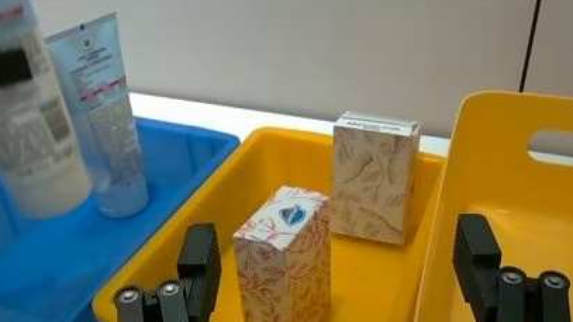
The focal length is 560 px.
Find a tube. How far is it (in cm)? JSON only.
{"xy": [85, 49], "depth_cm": 43.6}
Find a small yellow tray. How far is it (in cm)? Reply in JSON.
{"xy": [373, 274], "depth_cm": 44.2}
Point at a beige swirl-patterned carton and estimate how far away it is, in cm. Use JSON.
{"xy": [282, 246], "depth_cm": 31.7}
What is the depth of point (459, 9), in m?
0.56
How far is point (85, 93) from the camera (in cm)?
43.8
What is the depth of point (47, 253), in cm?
46.7
